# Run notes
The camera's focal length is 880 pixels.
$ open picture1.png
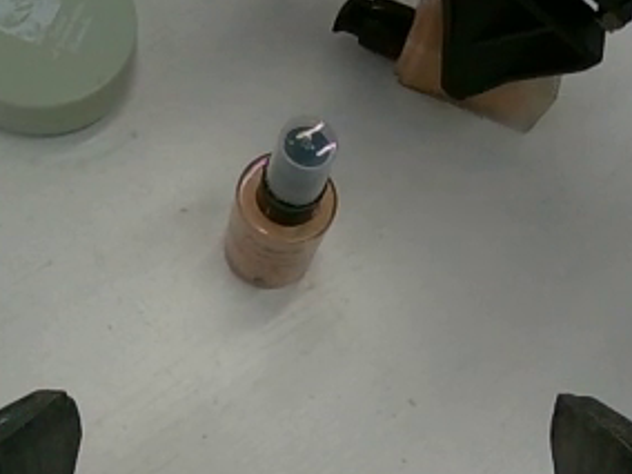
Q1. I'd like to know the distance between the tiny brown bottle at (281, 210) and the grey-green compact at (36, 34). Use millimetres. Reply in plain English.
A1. Approximately 125 millimeters.

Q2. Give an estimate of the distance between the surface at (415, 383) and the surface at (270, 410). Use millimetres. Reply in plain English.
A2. It's about 61 millimeters.

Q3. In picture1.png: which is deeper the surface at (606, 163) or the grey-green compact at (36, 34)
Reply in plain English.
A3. The surface at (606, 163).

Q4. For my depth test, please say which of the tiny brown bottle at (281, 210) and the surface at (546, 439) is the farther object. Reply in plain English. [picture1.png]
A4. I'd go with the surface at (546, 439).

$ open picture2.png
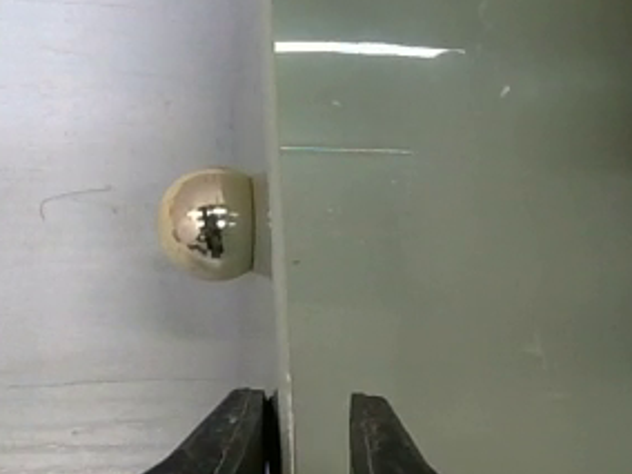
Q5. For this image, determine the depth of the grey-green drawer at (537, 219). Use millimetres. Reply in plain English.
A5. Looks like 233 millimeters.

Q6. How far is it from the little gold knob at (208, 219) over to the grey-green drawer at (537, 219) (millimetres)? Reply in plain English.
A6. I get 90 millimeters.

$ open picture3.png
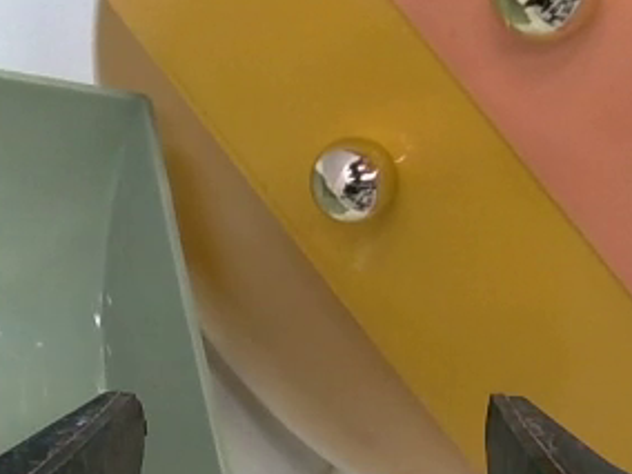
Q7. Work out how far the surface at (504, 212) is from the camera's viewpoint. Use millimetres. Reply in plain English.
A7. I'd estimate 213 millimeters.

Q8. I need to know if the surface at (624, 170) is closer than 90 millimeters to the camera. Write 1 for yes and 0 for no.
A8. 0

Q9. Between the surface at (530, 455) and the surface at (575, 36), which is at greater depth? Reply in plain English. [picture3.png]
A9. The surface at (575, 36) is more distant.

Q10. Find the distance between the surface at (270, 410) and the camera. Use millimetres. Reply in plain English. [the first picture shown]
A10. It's about 338 millimeters away.

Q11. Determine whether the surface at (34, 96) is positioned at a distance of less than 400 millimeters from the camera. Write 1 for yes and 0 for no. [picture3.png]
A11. 1

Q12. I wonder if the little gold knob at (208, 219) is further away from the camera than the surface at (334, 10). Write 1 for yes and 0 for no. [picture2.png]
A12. 0

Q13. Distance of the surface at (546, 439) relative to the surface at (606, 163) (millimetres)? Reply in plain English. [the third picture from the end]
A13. About 136 millimeters.

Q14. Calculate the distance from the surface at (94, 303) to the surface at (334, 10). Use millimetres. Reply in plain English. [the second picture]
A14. Around 99 millimeters.

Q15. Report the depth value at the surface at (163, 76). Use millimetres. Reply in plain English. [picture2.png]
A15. 230 millimeters.

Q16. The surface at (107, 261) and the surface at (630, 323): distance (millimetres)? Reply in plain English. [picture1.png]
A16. About 226 millimeters apart.

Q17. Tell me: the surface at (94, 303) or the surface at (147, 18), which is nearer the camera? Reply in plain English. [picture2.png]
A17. The surface at (94, 303) is nearer the lens.

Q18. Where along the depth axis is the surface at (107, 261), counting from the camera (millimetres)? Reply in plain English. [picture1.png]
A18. Roughly 348 millimeters from the viewpoint.

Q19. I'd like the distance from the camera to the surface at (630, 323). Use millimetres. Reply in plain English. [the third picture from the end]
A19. Roughly 381 millimeters from the viewpoint.

